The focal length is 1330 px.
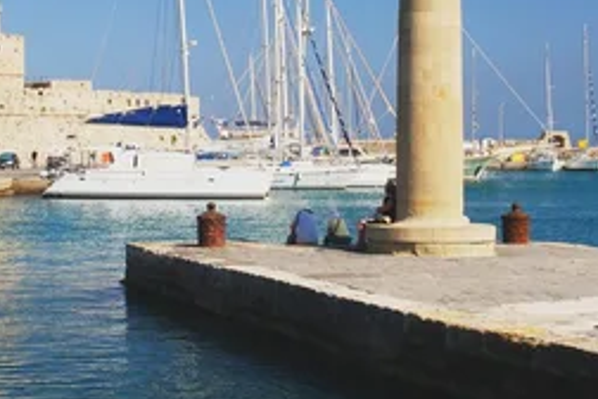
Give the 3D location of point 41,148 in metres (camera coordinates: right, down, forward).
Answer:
(-13.13, -2.58, 67.32)

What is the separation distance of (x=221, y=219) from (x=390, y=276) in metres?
3.93

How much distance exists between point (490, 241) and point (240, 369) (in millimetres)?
3827

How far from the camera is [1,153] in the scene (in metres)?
66.0

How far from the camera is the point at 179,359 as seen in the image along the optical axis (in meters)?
10.9

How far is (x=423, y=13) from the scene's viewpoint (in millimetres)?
12995

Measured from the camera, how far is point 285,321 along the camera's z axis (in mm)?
11007

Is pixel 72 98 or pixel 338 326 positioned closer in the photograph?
pixel 338 326

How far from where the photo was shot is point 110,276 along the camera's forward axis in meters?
18.1

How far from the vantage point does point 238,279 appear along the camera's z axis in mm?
12117

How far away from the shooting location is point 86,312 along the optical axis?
14033 mm

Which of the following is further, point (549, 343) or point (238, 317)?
point (238, 317)

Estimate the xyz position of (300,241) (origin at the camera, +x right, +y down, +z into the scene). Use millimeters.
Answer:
(9, 477, 15531)

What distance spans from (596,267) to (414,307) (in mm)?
3759

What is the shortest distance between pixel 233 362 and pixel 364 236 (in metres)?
3.81

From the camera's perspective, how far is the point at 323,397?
9.22m

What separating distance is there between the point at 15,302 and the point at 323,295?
225 inches

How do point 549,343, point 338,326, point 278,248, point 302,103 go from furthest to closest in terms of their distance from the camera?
point 302,103, point 278,248, point 338,326, point 549,343

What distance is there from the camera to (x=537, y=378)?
24.6 ft

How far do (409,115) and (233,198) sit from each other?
27.5 meters

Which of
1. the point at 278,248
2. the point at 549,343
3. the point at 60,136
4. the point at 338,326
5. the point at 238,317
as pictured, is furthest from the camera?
the point at 60,136

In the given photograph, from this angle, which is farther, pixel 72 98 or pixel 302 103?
pixel 72 98

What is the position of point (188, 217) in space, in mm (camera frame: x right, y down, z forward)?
(-2909, 476, 35224)
